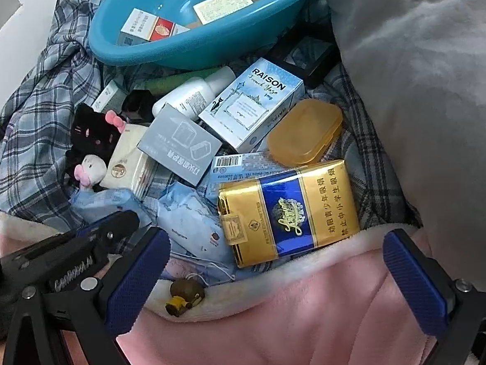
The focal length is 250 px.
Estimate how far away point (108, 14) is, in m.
0.267
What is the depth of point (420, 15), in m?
0.095
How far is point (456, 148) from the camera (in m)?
0.078
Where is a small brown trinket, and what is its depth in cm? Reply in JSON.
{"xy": [185, 293], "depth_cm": 16.5}
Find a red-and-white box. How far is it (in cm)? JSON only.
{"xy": [148, 29], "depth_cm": 23.3}
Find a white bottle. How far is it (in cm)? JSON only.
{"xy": [194, 93], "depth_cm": 22.7}
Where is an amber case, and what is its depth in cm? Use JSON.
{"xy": [304, 132], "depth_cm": 19.0}
